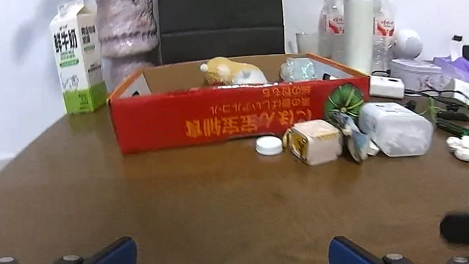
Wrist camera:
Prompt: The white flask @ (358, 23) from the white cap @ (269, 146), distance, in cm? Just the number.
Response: 39.1

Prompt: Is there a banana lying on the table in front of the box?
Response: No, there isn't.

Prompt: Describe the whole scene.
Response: A brown table holds a shallow red box with yellow characters printed upside down on its side, with a few items inside it. A green and white carton stands to the left, and small containers, a white cap, bottles and cables are gathered to the right. Dark parts of the gripper show along the bottom edge, and the wall behind is pale.

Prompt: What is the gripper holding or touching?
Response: Nothing that can be seen.

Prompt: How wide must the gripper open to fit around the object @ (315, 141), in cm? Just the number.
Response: 5.7

